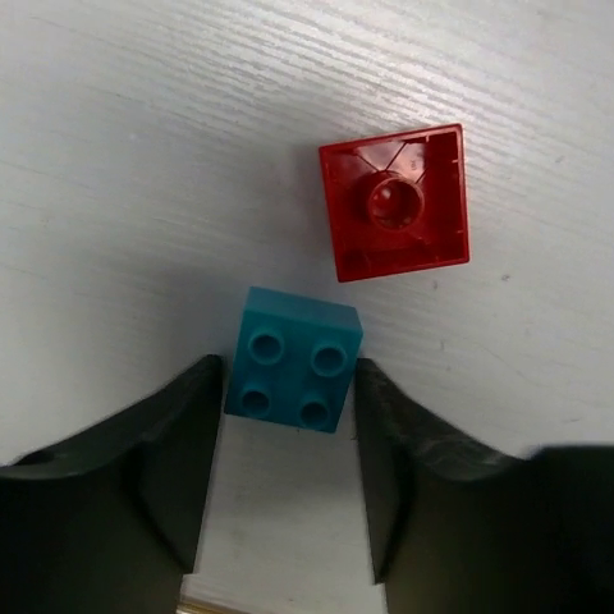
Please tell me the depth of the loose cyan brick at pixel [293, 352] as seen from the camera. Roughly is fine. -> About 13 centimetres from the camera.
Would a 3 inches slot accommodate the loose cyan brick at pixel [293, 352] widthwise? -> Yes
